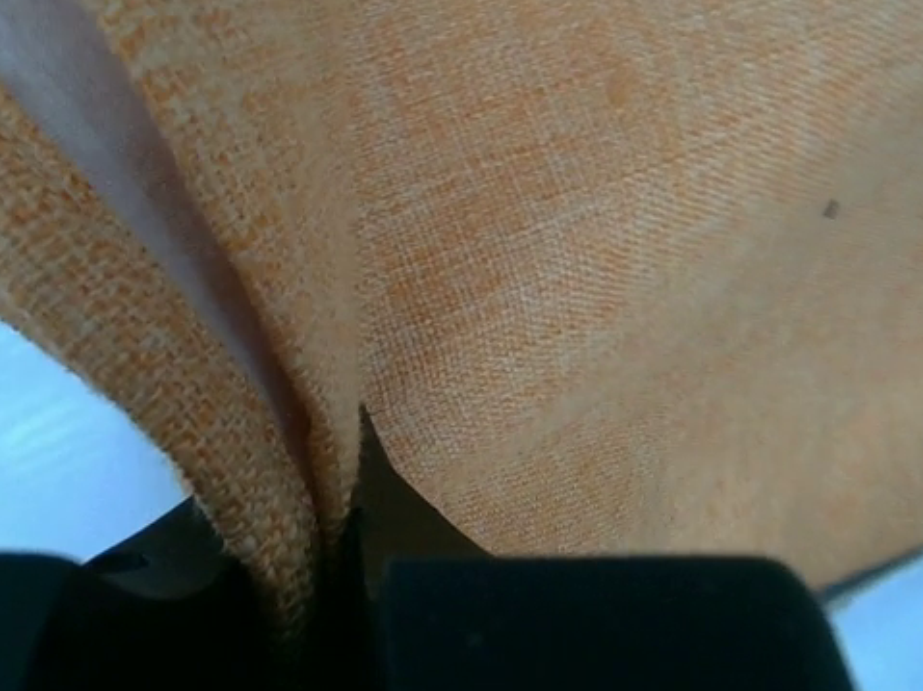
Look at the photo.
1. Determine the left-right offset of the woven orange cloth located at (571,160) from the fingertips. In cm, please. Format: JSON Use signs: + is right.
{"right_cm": 6.5}
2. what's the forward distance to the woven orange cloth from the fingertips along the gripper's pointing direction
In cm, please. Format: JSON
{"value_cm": 8.3}
